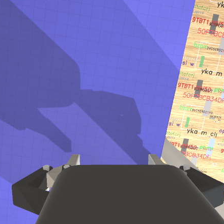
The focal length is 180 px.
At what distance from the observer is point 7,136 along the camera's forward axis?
157mm

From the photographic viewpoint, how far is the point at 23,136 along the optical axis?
0.16 metres

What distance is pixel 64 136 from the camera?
162 mm

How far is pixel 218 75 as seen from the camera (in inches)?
38.41

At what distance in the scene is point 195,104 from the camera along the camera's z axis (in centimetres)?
100.0

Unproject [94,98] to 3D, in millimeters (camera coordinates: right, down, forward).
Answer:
(-16, -13, 156)

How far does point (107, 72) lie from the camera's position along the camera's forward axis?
0.15 metres

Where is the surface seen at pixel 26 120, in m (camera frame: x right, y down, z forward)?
(-0.078, 0.008, 0.155)

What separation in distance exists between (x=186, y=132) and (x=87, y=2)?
102.1cm

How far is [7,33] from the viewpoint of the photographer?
0.14m

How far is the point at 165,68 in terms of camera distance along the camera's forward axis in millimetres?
156

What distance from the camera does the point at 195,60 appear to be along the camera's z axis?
0.95 m

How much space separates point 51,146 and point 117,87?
82mm

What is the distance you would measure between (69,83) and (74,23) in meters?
0.05

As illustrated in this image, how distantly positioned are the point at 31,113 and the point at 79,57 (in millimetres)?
66

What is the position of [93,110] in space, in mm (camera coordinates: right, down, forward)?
(-17, -2, 159)
